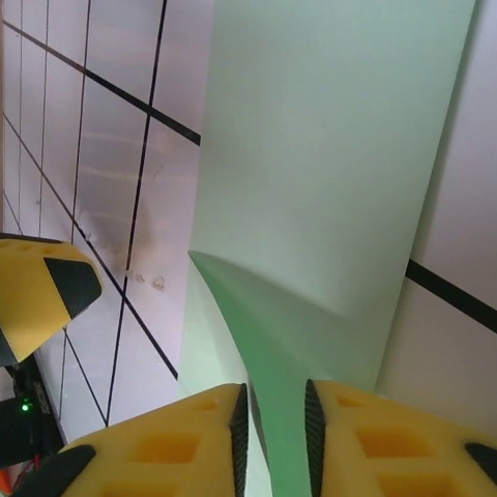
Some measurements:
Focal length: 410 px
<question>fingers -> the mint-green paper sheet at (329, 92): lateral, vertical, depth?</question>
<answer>right by 1.3 cm; up by 6.3 cm; forward by 4.3 cm</answer>
